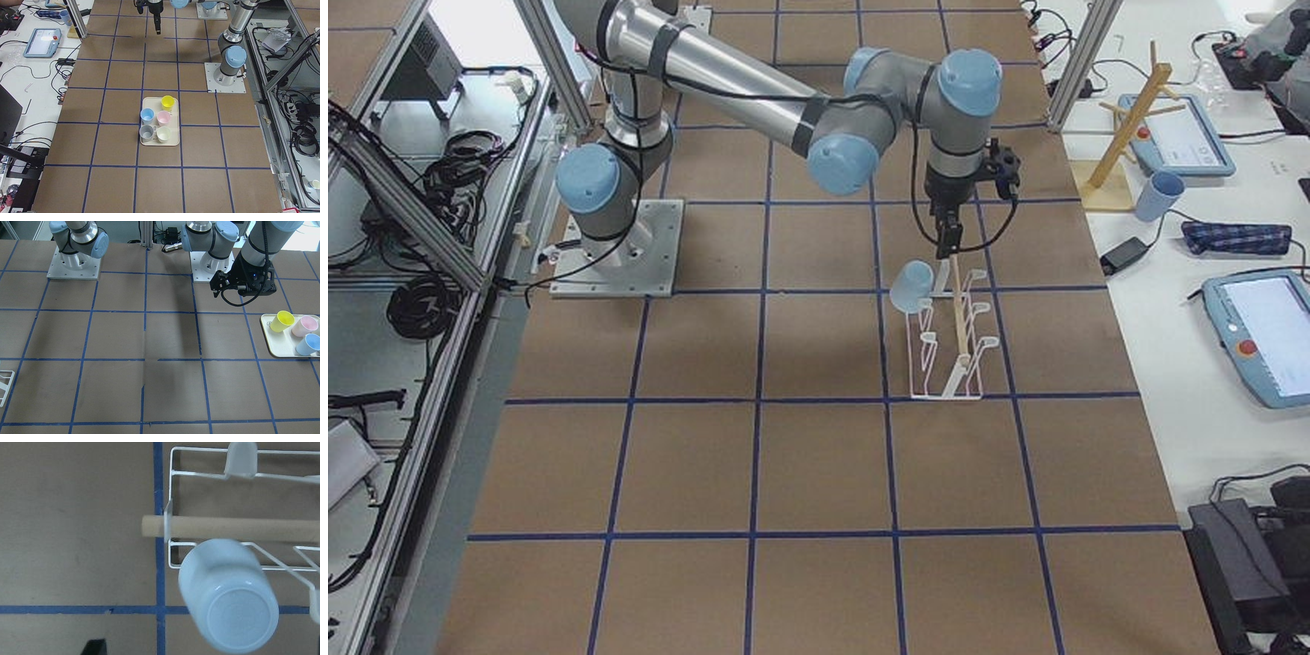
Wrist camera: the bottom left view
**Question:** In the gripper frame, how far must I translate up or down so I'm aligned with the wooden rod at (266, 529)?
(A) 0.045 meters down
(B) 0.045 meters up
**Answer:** B

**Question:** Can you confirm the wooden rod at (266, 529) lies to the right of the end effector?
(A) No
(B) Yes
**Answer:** B

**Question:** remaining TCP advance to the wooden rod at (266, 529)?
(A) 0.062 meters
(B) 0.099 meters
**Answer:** A

